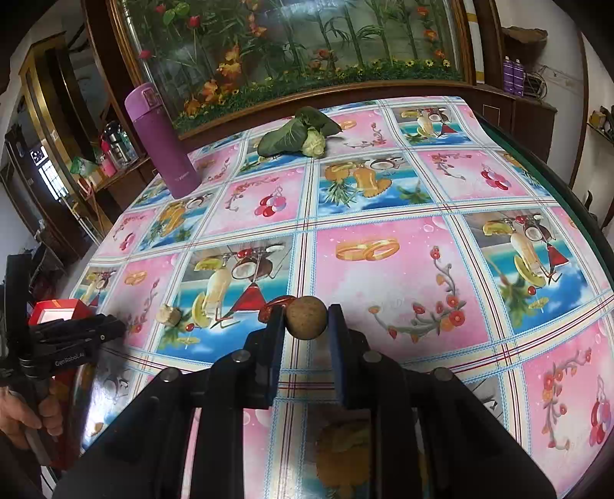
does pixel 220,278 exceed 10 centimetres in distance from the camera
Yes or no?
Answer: Yes.
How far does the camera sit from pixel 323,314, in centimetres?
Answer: 12
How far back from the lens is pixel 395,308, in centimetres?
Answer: 15
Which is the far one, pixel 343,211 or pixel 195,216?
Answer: pixel 195,216
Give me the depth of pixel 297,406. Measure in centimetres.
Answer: 12
